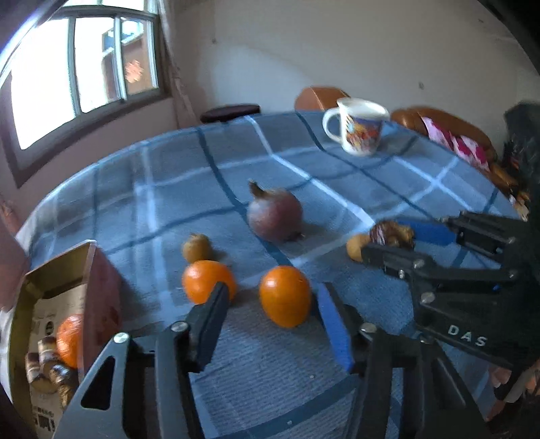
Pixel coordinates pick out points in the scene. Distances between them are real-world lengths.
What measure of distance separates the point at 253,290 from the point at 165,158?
263 mm

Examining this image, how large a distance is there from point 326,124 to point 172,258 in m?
0.35

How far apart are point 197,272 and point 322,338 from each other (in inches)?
3.79

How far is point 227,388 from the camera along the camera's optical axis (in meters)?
0.10

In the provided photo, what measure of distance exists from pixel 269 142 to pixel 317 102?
1070 millimetres

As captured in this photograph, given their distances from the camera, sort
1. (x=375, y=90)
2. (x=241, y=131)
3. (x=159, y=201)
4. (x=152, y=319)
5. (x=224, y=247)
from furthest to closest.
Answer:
(x=375, y=90), (x=241, y=131), (x=159, y=201), (x=224, y=247), (x=152, y=319)

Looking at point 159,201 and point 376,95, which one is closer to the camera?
point 159,201

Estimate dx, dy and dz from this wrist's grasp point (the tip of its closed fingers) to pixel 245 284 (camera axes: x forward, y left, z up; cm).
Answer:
(2.7, 2.0, -0.6)

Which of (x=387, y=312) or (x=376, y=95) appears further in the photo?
(x=376, y=95)

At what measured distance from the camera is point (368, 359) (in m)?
0.05

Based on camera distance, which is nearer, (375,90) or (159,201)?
(159,201)

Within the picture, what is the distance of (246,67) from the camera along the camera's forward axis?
1.76m

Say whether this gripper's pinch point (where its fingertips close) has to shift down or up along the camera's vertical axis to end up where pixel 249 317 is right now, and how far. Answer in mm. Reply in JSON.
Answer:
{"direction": "down", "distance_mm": 25}

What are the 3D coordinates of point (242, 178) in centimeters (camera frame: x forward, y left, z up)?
(28.4, 4.1, 7.7)

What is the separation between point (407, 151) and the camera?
0.32 meters

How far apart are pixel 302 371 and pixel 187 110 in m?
2.45

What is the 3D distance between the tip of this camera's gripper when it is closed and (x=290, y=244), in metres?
0.07

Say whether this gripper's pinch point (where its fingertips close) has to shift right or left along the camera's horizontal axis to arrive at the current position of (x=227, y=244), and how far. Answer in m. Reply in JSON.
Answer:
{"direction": "left", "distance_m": 0.040}

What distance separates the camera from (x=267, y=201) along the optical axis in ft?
0.56

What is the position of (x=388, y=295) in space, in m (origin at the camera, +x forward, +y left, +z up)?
(0.142, -0.093, -0.050)

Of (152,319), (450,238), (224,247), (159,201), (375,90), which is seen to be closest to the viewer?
(450,238)

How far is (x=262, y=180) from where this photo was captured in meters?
0.28

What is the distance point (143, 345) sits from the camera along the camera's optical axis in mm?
63

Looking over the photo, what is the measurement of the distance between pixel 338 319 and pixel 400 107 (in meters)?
2.88

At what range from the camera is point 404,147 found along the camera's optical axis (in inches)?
13.04

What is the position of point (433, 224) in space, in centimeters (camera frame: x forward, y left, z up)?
(11.8, -11.8, 0.6)

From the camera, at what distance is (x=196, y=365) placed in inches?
2.39
